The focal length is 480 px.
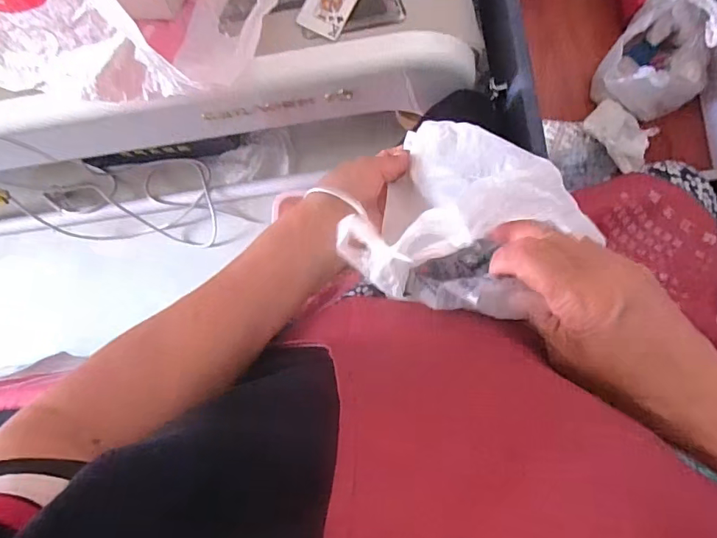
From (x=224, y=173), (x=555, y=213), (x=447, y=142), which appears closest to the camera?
(x=555, y=213)

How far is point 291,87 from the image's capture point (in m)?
0.572

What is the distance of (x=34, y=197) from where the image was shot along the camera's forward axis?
0.975 metres

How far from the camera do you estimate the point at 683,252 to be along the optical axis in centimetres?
43.7

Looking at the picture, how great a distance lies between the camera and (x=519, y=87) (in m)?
0.603

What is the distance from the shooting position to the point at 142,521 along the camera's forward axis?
150 mm

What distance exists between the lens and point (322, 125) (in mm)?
973

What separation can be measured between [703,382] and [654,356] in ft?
0.092

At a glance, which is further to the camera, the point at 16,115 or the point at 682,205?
the point at 16,115

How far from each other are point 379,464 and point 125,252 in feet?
3.364

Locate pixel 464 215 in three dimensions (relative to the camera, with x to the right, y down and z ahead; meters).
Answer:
(0.062, -0.032, 0.280)

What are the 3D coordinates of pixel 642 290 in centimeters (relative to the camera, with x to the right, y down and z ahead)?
(13.4, 1.0, 22.4)

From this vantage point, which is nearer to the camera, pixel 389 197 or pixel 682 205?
pixel 389 197

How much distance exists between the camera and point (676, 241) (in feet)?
1.456

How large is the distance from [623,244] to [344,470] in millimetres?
404

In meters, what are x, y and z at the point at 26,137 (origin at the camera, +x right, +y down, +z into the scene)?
(-0.456, -0.181, 0.654)

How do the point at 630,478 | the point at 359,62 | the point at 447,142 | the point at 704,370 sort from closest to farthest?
1. the point at 630,478
2. the point at 704,370
3. the point at 447,142
4. the point at 359,62

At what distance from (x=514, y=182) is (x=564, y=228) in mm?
50

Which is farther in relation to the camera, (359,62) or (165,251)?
(165,251)

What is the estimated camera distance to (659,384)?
21.5 centimetres

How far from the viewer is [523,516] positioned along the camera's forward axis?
146 mm

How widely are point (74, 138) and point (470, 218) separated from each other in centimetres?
66.6

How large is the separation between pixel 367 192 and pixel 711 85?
0.566 m
